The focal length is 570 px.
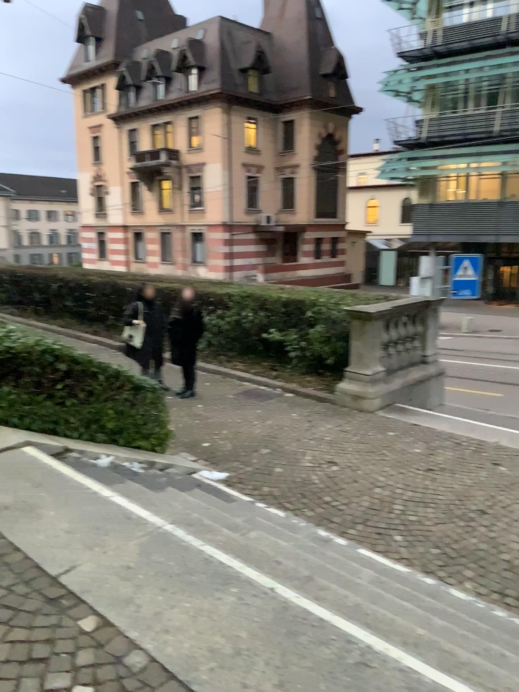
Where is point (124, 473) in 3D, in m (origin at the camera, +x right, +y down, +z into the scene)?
(-0.94, 0.94, 4.02)

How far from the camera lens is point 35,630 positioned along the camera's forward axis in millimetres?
2312

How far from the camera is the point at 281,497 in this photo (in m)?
4.94

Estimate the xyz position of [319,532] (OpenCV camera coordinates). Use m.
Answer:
(0.44, 1.42, 4.22)

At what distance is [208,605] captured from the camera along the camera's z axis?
97.8 inches

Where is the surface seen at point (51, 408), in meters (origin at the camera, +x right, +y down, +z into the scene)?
(-1.80, 0.61, 4.99)

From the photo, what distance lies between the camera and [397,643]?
2.34 m

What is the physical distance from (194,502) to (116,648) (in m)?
1.56

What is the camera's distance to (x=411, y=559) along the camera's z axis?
4.22m

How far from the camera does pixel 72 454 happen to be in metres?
4.27

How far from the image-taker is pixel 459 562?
4.31 metres

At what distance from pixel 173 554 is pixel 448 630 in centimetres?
136

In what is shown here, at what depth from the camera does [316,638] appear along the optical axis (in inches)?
90.4

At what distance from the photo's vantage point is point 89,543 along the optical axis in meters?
2.97
